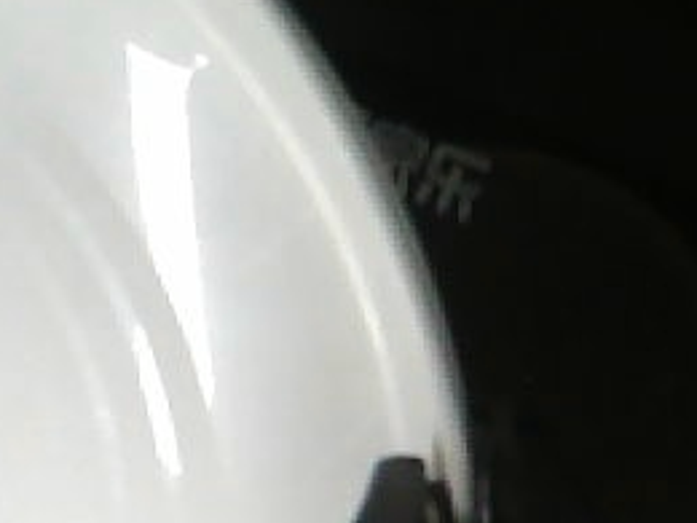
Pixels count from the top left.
- Hey, which is nearer the camera, the surface at x=612, y=81 or the surface at x=253, y=309?
- The surface at x=253, y=309.
- Hey, which is nearer the camera, the surface at x=639, y=84 or the surface at x=199, y=508?
- The surface at x=199, y=508.
- Hey, which is nearer the camera, the surface at x=38, y=414 or the surface at x=575, y=151?
- The surface at x=38, y=414.
